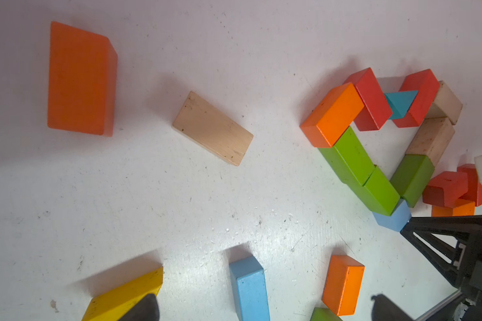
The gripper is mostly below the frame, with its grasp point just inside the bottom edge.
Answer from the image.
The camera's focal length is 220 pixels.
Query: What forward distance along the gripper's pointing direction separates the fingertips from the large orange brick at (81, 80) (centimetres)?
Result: The large orange brick at (81, 80) is 9 cm ahead.
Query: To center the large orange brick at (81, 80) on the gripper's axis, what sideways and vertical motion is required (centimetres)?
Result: The in-plane displacement from the gripper axis to the large orange brick at (81, 80) amounts to 11 cm to the left and 8 cm up.
